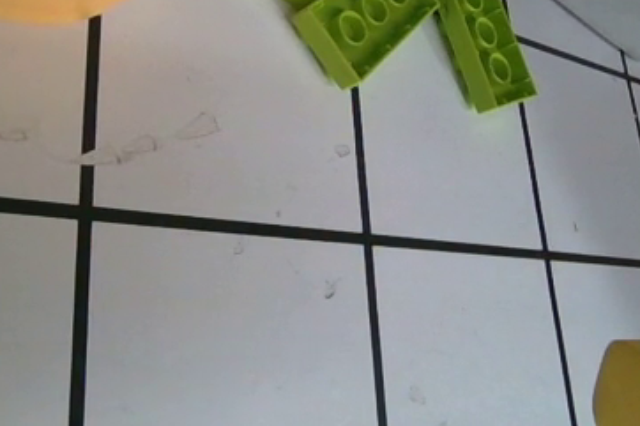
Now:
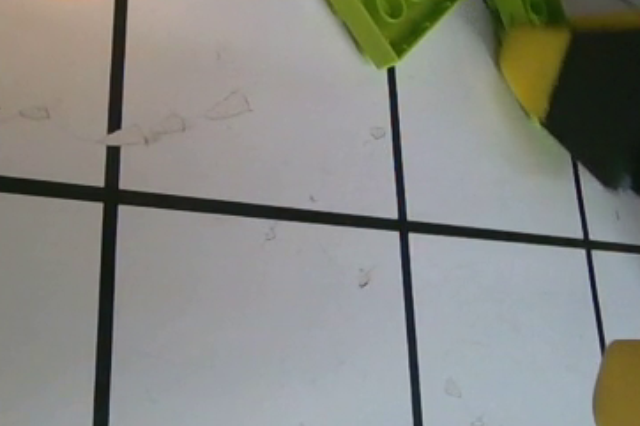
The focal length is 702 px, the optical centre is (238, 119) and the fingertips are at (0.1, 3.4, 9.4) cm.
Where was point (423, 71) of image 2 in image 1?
[386, 91]
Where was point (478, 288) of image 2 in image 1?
[440, 298]
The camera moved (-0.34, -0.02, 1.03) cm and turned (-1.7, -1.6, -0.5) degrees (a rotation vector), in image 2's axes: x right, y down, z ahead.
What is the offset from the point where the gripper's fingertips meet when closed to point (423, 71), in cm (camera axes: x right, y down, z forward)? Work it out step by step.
Same point in image 1: (386, 91)
Lens distortion: small
Without the rotation = (386, 91) rotated by (1.7, 1.6, 0.5) degrees = (407, 71)
Parallax in x = 407 - 423 = -16 px
Pixels from centre = 407 - 238 = 169 px
Depth = (focal length * move right - pixels from centre * move ahead) / parallax = (702 * (-0.34) - 169 * 1.03) / (-16) = (-238.68 - 174.07) / (-16) = -412.75 / (-16) = 25.8 cm
Right of the camera = (x - centre x) * depth / focal length = (423 - 238) * 25.8 / 702 = 6.8 cm
Down from the camera = (y - centre y) * depth / focal length = (71 - 119) * 25.8 / 702 = -1.8 cm
Offset = (right, down, depth) - fingertips = (6.8, -1.8, 25.8) - (0.1, 3.4, 9.4) = (6.7, -5.2, 16.4) cm
Between the fingers? no
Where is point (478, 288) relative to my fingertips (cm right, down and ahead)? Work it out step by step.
Same point in image 1: (440, 298)
Lens distortion: small
Without the rotation = (440, 298) rotated by (1.7, 1.6, 0.5) degrees = (458, 279)
Parallax in x = 458 - 478 = -20 px
Pixels from centre = 458 - 238 = 220 px
Depth = (focal length * move right - pixels from centre * move ahead) / parallax = (702 * (-0.34) - 220 * 1.03) / (-20) = (-238.68 - 226.6) / (-20) = -465.28 / (-20) = 23.3 cm
Right of the camera = (x - centre x) * depth / focal length = (478 - 238) * 23.3 / 702 = 8.0 cm
Down from the camera = (y - centre y) * depth / focal length = (288 - 119) * 23.3 / 702 = 5.6 cm
Offset = (right, down, depth) - fingertips = (8.0, 5.6, 23.3) - (0.1, 3.4, 9.4) = (7.9, 2.2, 13.9) cm
Between the fingers? no
